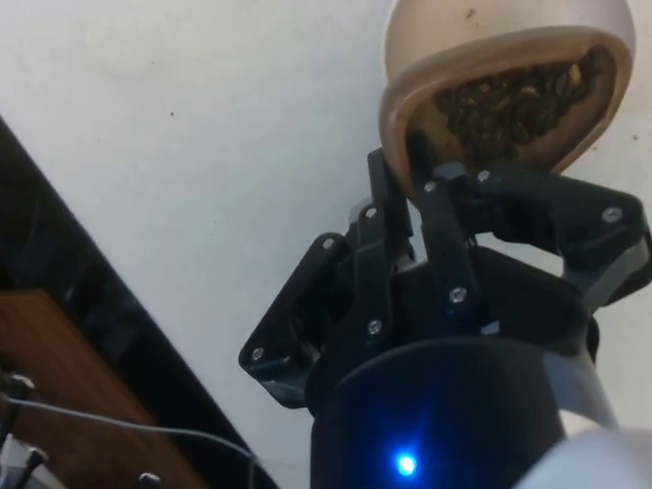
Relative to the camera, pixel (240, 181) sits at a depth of 48.1 centimeters.
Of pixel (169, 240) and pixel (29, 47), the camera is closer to pixel (29, 47).
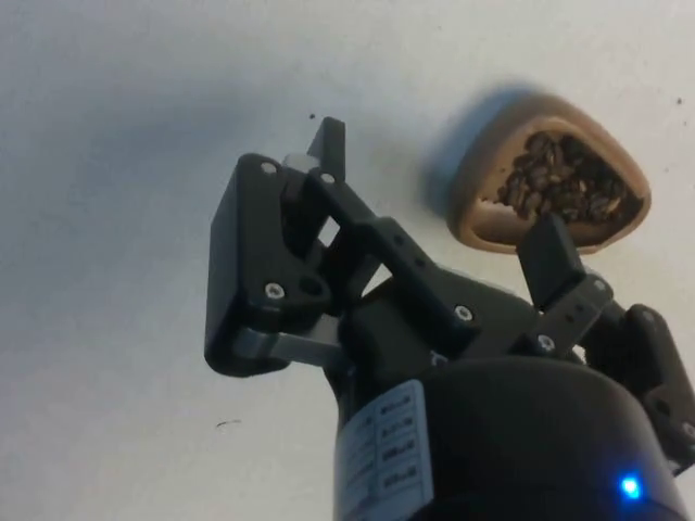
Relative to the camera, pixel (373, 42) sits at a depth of 26.8 centimeters.
